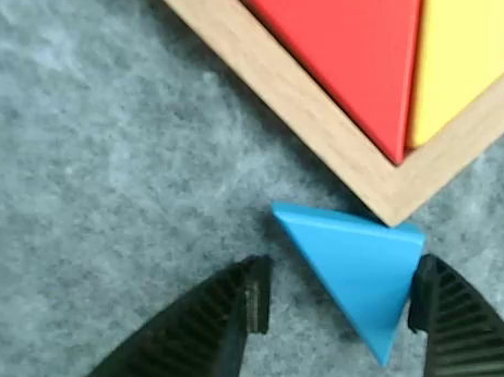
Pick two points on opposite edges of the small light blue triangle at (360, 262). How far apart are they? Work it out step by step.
Actual span ≈ 2.4 cm
Edge pixels: (325, 287), (413, 225)
Span in the image = √((413 − 325)² + (287 − 225)²) = 108 px
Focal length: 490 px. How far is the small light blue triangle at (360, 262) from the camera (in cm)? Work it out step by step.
Distance from the camera = focal length × actual span ÷ span in the image = 490 × 2.4 ÷ 108 = 10.9 cm
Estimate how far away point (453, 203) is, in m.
0.114
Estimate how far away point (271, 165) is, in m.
0.109
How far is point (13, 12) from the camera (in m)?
0.098
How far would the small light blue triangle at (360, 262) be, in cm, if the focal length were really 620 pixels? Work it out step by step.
Distance from the camera = focal length × actual span ÷ span in the image = 620 × 2.4 ÷ 108 = 13.8 cm
